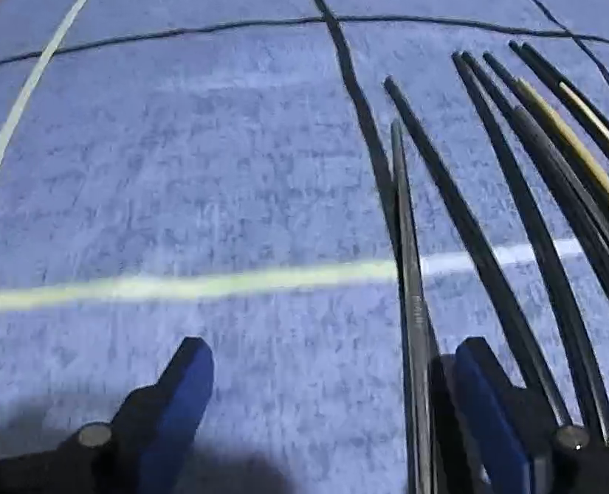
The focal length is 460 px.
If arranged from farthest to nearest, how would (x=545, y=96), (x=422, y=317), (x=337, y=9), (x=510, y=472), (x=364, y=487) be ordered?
1. (x=337, y=9)
2. (x=545, y=96)
3. (x=422, y=317)
4. (x=364, y=487)
5. (x=510, y=472)

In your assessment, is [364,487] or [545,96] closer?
[364,487]

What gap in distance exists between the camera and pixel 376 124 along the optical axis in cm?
18.0

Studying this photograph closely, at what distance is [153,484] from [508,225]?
0.139m

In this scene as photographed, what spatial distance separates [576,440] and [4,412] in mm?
145

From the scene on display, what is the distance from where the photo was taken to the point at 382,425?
4.43 inches

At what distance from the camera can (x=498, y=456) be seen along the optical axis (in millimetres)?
77

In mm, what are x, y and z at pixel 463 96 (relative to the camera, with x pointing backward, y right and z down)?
(-196, 74, -71)

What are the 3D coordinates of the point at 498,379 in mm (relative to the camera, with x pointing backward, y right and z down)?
(-90, 42, 29)

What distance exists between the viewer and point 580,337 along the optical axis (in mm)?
126

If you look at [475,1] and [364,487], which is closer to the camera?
[364,487]

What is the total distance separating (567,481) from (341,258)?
0.313 ft

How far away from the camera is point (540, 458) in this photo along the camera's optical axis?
65mm

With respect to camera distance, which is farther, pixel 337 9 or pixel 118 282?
pixel 337 9

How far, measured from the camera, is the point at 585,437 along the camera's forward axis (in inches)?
2.67

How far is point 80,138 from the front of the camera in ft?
0.560

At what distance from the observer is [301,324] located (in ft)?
0.425

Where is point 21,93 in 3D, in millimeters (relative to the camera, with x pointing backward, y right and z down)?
(-191, -146, -76)

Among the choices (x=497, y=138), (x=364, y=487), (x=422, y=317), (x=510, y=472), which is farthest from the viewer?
(x=497, y=138)

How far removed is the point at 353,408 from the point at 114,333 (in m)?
0.072

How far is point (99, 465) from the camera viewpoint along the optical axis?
6.8 centimetres

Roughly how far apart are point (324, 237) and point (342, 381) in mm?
48

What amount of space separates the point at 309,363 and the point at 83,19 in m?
0.251
